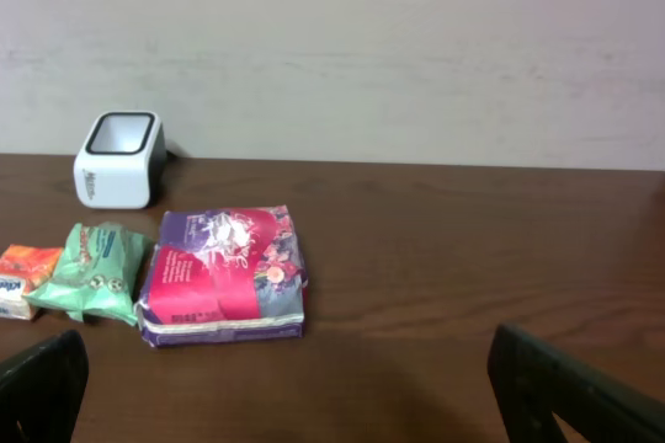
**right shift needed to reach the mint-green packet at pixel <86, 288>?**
Nope.

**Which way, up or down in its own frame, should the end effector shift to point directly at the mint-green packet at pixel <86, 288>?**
down

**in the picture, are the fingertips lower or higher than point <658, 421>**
Higher.

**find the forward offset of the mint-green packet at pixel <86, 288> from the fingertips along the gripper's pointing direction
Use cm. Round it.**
19

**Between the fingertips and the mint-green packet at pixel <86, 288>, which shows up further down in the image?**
The fingertips.

